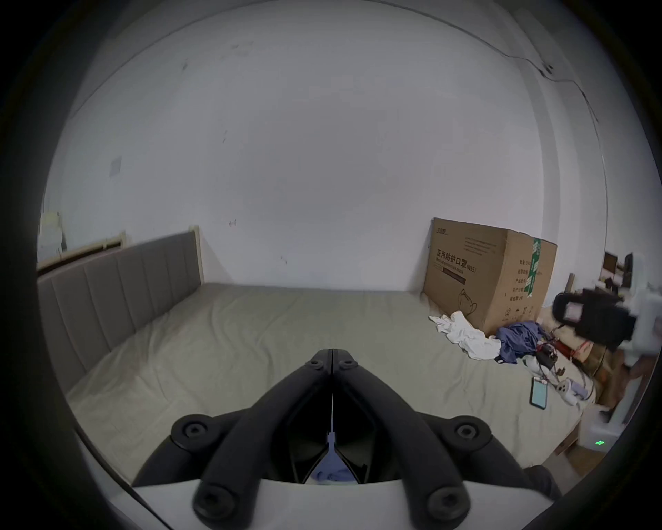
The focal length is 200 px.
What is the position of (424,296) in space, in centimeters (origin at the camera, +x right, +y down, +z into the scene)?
(58.6, 19.5, 114.0)

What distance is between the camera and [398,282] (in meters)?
1.24

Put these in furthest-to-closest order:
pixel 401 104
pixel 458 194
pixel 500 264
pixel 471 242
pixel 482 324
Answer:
pixel 458 194, pixel 401 104, pixel 471 242, pixel 482 324, pixel 500 264

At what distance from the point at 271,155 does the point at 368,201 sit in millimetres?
639

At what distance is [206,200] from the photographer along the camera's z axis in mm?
1042

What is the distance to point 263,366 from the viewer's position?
0.53 m

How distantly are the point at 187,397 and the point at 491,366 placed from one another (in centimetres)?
99.4

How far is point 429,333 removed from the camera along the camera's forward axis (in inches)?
29.51

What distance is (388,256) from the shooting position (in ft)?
3.89

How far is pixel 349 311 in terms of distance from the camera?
0.94m

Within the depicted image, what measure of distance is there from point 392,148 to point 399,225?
1.574 ft

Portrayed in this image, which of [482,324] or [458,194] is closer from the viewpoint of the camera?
[482,324]

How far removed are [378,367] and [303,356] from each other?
247 millimetres

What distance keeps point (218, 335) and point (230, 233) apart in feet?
2.26

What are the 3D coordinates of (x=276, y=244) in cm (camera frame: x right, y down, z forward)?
(-33.0, -12.7, 113.9)

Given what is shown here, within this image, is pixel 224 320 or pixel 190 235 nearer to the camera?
pixel 224 320

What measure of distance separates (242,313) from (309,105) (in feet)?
4.02

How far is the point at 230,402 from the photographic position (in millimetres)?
380

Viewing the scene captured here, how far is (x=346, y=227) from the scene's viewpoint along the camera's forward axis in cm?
113.0

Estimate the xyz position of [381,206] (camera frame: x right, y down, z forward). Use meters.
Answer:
(0.299, -0.353, 1.103)

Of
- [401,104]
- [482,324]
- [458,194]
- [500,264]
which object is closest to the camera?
[500,264]

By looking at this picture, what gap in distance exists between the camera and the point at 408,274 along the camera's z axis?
122.4cm
